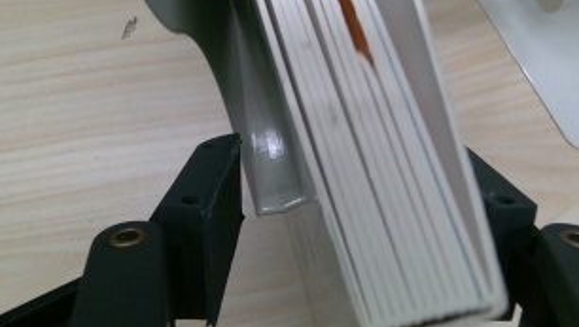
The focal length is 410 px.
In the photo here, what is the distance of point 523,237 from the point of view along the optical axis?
7.7 centimetres

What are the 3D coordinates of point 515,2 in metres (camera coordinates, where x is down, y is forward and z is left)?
(-0.092, 0.228, -0.129)

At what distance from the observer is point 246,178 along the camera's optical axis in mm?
186

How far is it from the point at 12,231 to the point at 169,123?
8.3 centimetres

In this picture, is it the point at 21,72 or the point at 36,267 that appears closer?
the point at 36,267

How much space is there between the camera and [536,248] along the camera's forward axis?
0.073 m

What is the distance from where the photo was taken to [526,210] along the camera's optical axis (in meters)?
0.075

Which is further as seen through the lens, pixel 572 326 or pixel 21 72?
pixel 21 72

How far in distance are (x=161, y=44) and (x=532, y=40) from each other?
201mm

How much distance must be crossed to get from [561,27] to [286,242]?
0.625 feet

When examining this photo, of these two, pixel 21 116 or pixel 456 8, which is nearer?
pixel 21 116

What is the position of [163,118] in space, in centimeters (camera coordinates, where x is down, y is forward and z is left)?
(-2.3, 20.3, 6.2)

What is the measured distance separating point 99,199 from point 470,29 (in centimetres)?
20.9

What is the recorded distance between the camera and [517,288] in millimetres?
76

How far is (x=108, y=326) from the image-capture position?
54mm

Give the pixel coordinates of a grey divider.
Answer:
(267,148)

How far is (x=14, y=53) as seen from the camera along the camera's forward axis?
0.730ft

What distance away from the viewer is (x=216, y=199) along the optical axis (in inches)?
3.19

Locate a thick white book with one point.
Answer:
[386,155]
